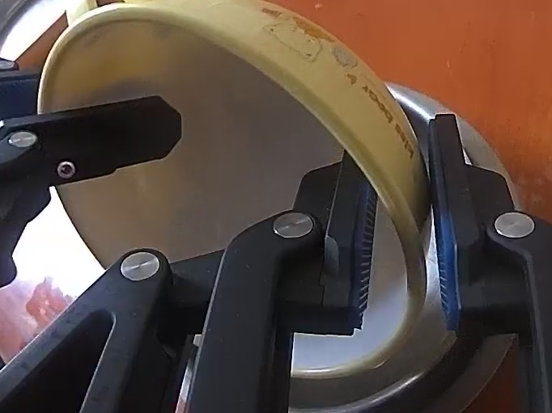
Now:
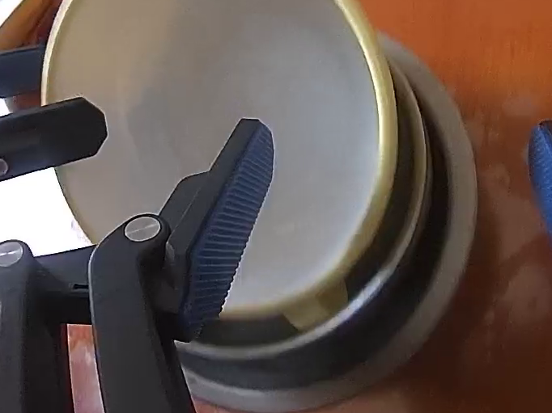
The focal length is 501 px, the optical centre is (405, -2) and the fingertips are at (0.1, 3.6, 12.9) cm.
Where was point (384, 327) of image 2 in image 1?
[434, 389]
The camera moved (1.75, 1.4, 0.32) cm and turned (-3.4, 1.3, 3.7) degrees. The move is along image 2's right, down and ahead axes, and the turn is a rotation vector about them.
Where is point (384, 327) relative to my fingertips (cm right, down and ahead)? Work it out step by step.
In image 1: (434, 389)
Lens distortion: too large to triangulate
Estimated depth ≈ 11.3 cm
Right of the camera ≈ -0.6 cm
Down from the camera ≈ 8.8 cm
Offset = (right, down, depth) - fingertips = (-0.6, 8.8, 11.3) - (0.1, 3.6, 12.9) = (-0.7, 5.2, -1.6) cm
Between the fingers? no
